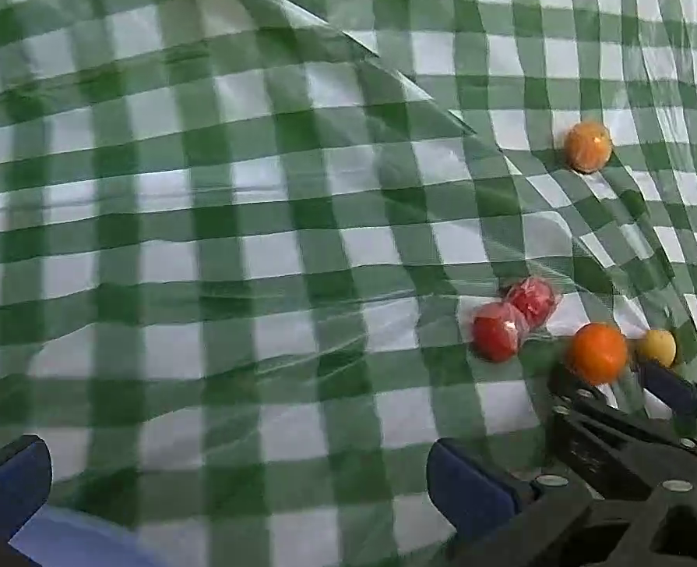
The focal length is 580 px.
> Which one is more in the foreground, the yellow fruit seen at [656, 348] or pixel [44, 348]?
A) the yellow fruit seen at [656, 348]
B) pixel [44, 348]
B) pixel [44, 348]
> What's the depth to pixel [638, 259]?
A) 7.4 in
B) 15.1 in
B) 15.1 in
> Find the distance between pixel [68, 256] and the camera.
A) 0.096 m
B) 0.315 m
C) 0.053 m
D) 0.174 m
B) 0.315 m
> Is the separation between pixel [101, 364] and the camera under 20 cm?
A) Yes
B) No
B) No
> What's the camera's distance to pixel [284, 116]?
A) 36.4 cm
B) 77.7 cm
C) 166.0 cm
A) 36.4 cm
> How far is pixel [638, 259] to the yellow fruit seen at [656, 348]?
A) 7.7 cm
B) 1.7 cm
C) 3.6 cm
A) 7.7 cm
